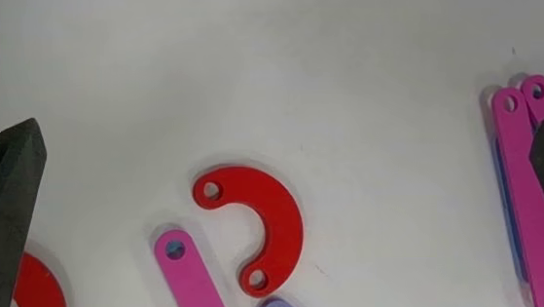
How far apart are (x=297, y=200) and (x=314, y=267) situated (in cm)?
3.6

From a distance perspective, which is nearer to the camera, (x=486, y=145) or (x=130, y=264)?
(x=130, y=264)

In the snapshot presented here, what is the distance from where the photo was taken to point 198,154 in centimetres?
32.1

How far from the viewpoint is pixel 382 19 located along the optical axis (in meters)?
0.35

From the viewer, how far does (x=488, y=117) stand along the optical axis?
36.4 cm

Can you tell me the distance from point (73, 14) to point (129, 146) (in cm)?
7.3

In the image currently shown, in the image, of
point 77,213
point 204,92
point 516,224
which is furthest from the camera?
point 516,224

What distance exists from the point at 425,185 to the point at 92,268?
0.600ft

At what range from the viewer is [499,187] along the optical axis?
1.187 ft

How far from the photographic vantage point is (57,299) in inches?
11.47

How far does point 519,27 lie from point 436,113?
0.249 feet

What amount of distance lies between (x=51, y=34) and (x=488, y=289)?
271 millimetres

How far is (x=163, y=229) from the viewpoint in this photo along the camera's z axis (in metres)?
0.31

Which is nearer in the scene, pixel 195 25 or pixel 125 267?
pixel 125 267

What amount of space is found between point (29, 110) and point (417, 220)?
0.692 feet

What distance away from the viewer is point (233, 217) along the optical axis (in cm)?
32.2

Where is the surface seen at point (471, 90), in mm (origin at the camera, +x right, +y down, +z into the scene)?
(113, -36, 363)

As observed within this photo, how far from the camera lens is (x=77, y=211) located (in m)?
0.30

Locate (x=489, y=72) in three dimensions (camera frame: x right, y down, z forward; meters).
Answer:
(0.124, -0.046, 0.367)

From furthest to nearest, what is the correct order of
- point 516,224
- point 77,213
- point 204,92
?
point 516,224 > point 204,92 > point 77,213

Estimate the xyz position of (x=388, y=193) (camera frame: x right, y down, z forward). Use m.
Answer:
(0.063, 0.022, 0.345)

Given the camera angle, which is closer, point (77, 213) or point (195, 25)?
point (77, 213)

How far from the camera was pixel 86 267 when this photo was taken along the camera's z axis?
11.88 inches
